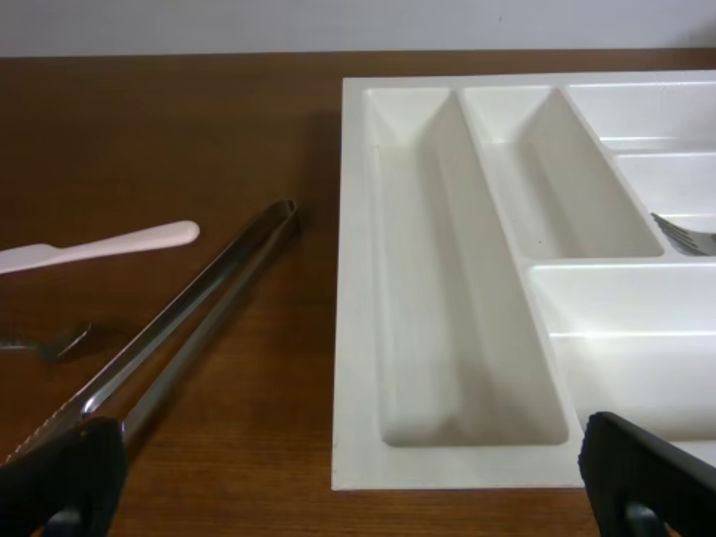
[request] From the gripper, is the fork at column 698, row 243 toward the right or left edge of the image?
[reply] right
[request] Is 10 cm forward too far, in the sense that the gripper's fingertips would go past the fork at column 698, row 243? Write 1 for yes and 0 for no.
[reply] 0
